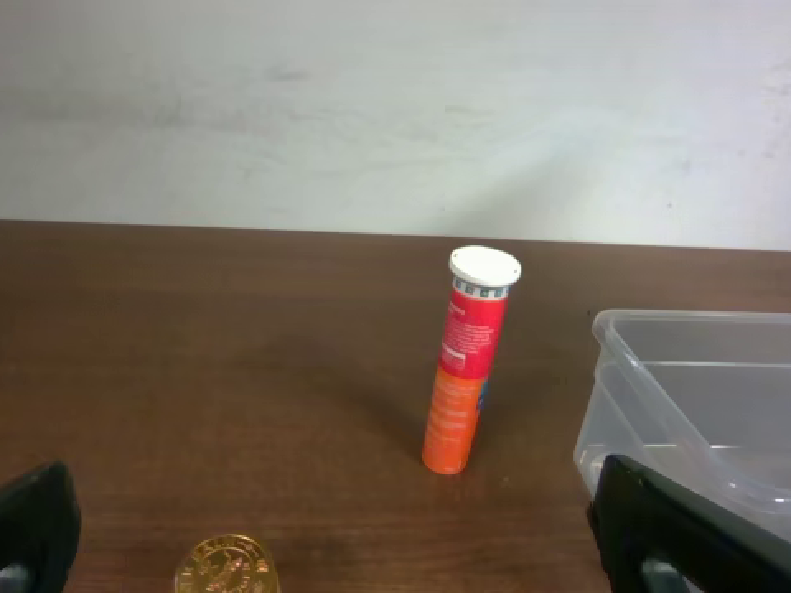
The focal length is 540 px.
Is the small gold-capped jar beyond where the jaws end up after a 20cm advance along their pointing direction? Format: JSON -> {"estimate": false}
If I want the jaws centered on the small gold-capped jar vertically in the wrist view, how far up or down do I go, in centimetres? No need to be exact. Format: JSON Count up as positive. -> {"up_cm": -16}
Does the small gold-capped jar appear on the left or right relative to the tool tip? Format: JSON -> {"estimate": "left"}
